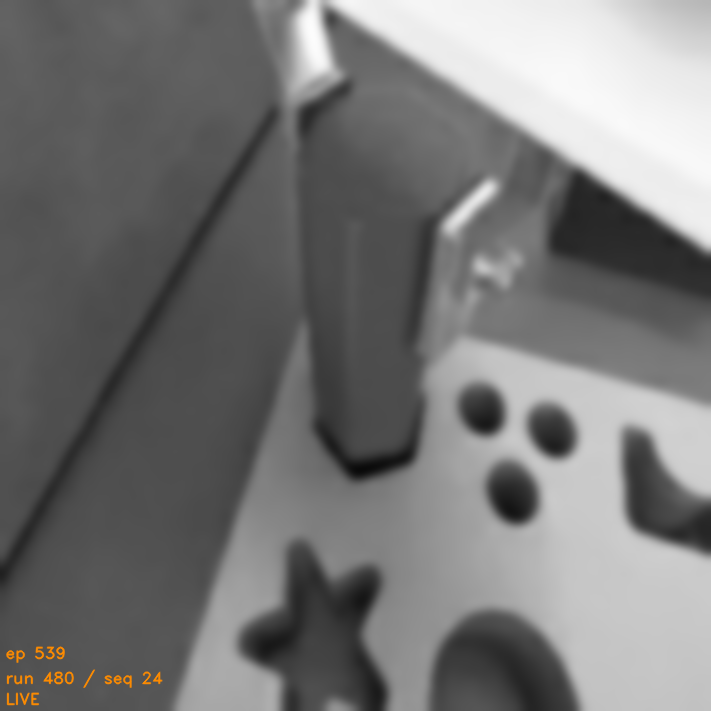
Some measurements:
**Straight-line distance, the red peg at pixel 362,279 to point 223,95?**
approx. 30 centimetres

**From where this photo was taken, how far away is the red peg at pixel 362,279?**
approx. 12 centimetres

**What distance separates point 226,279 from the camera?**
approx. 31 centimetres

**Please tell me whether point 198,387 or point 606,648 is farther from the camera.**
point 198,387

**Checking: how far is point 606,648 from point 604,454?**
approx. 6 centimetres

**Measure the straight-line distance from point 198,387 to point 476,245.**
approx. 21 centimetres

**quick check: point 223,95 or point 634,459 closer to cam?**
point 634,459

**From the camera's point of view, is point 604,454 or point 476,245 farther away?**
point 604,454

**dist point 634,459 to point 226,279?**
approx. 26 centimetres

